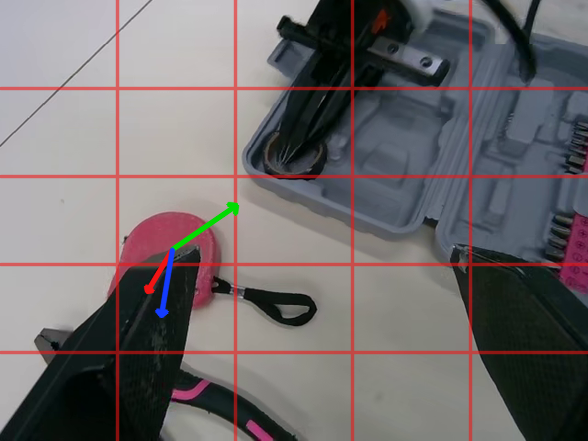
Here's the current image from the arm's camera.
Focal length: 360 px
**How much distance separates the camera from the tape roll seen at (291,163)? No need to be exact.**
9 inches.

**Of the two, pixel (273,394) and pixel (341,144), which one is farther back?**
Pixel (341,144).

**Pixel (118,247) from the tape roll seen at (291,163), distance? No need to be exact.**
5 inches.

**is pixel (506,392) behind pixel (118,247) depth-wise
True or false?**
False.

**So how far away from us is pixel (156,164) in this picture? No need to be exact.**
10 inches.

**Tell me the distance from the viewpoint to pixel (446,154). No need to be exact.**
9 inches.

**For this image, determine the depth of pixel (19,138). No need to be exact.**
11 inches.

